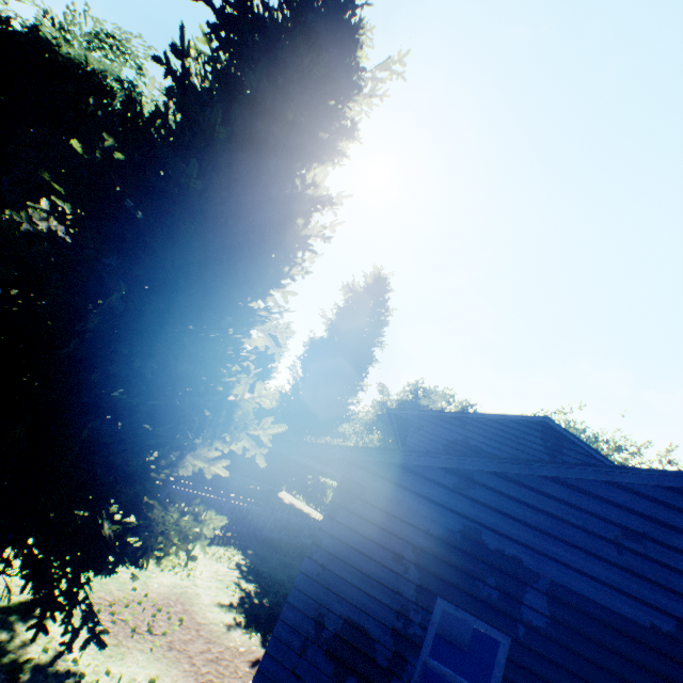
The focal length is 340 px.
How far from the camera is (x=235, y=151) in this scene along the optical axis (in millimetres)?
6371

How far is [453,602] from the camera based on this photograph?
16.6 ft

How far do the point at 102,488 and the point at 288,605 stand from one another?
11.1 feet

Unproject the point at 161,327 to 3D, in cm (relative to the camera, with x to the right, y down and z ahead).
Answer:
(-279, -22, 529)

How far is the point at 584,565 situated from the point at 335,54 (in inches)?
462

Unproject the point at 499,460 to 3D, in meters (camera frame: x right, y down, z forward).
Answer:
(2.42, 1.82, 5.22)

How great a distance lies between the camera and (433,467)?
591 centimetres

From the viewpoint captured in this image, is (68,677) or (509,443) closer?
(68,677)

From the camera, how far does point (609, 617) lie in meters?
4.68

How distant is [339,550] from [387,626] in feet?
3.98

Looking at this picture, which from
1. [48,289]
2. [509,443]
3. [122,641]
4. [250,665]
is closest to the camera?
[48,289]

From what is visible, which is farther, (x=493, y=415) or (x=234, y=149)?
(x=493, y=415)

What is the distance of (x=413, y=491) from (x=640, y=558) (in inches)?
127

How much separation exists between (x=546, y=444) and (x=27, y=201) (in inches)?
1906

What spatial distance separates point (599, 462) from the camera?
45.8ft

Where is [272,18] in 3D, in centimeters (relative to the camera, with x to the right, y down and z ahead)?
(-171, -801, 847)

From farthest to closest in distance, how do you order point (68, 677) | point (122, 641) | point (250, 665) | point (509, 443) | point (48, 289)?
1. point (509, 443)
2. point (250, 665)
3. point (122, 641)
4. point (68, 677)
5. point (48, 289)

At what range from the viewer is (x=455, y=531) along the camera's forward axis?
544 cm

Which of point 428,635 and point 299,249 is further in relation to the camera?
point 299,249

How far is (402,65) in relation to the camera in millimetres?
9867

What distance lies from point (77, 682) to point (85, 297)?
19.4 feet

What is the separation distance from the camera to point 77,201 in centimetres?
560

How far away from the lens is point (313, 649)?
16.9 ft
